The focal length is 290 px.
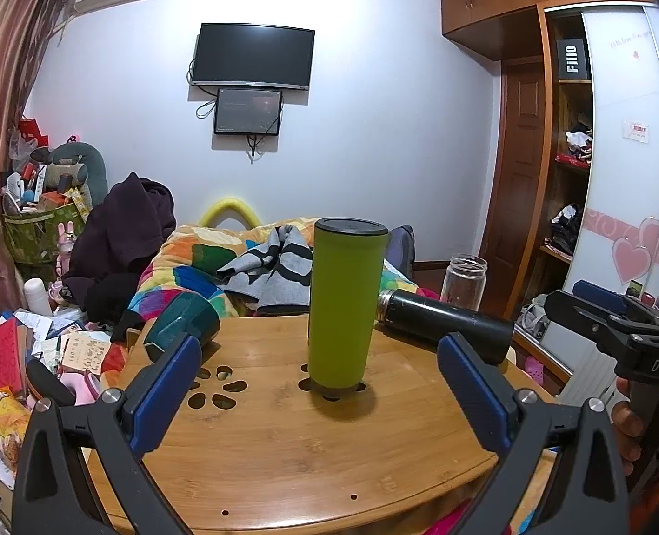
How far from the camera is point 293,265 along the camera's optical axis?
66.6cm

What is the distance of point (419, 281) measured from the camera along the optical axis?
2177 millimetres

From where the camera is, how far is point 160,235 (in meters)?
0.850

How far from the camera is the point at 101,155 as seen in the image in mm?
1303

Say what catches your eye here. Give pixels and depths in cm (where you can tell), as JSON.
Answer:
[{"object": "dark teal cup", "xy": [183, 326]}, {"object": "round wooden table", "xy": [302, 456], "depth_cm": 20.8}]

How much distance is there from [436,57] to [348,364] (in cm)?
239.7

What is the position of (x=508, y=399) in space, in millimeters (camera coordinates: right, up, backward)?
(55, -41, -68)

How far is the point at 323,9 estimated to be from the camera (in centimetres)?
133.7

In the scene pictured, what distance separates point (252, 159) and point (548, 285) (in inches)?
82.79

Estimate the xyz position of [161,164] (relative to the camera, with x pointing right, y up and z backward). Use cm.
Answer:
(-105.8, 63.8, -148.6)

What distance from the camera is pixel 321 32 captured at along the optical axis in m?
1.414

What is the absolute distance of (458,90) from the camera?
6.080ft

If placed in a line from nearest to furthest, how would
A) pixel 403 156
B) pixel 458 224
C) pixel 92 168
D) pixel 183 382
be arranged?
pixel 183 382 → pixel 92 168 → pixel 403 156 → pixel 458 224

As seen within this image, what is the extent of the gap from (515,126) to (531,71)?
0.548 meters

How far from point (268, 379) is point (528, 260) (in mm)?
1548

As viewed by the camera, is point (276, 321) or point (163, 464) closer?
point (163, 464)

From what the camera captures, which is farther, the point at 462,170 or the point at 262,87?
the point at 462,170

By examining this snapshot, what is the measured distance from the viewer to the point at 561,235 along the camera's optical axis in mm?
1220
